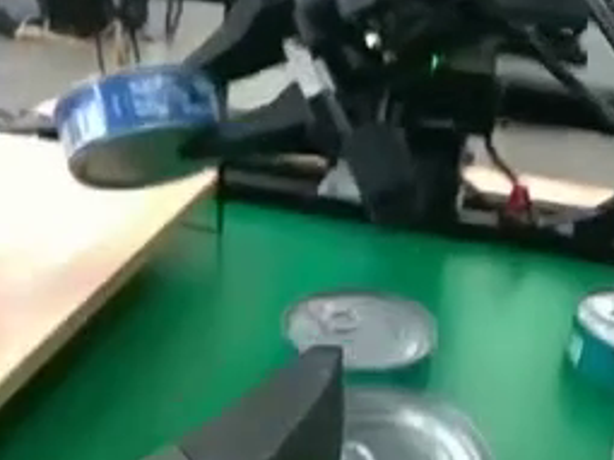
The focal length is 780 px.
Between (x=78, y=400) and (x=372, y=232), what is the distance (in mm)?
274

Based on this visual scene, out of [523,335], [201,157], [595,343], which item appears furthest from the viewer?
[523,335]

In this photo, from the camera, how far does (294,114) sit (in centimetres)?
37.3

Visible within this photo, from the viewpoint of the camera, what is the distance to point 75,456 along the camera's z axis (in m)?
0.378

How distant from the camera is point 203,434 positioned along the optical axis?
0.078 metres

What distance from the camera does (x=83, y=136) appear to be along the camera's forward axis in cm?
38.2

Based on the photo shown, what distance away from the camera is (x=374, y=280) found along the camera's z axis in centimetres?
54.4

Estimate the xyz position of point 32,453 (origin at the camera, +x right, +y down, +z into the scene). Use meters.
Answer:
(-0.124, 0.104, 0.379)

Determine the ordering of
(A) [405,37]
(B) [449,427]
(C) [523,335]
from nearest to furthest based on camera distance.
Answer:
(B) [449,427] < (A) [405,37] < (C) [523,335]

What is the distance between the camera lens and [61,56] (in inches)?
154.03

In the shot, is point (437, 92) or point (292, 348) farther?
point (437, 92)

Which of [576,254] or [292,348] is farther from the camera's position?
[576,254]

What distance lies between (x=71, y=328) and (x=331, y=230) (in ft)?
0.822

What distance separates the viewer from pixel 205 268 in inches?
21.58

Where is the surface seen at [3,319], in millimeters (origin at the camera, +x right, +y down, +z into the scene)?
(-142, 43, 395)

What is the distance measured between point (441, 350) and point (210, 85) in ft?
0.681

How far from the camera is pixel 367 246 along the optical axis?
588 millimetres

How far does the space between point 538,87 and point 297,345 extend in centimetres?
56.1

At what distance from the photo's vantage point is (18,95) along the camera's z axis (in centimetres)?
336.8

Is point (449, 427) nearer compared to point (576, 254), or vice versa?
point (449, 427)

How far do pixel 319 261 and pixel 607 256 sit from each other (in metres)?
0.227

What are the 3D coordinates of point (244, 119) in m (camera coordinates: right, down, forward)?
(-0.028, -0.054, 0.386)
